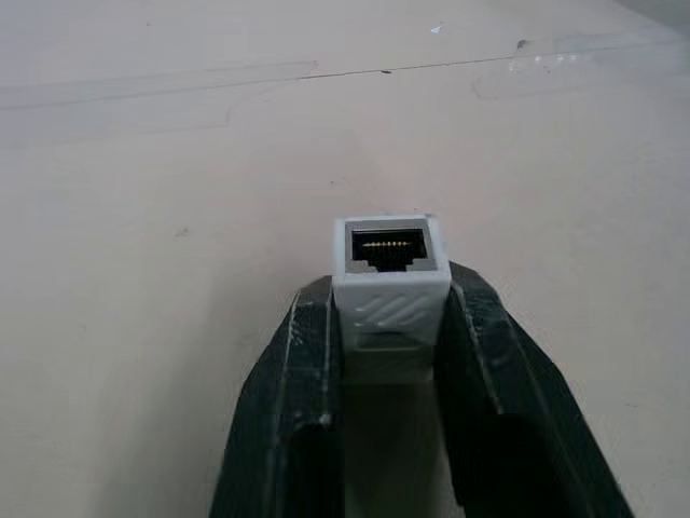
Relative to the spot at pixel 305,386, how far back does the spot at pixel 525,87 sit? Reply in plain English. 13.9 cm behind.
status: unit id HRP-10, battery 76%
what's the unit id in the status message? the unit id is HRP-10.
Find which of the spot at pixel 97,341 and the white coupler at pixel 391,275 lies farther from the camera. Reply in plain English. The spot at pixel 97,341, by depth.
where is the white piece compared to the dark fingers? it's between the two dark fingers, near their tips.
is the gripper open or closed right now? closed on an object
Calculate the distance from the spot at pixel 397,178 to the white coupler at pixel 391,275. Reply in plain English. Roughly 8.2 cm.
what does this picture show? a dark two-fingered gripper is holding a small white block with an ethernet-style socket over a pale, scuffed surface with clear tape on it.
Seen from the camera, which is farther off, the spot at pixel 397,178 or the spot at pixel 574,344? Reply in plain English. That's the spot at pixel 397,178.
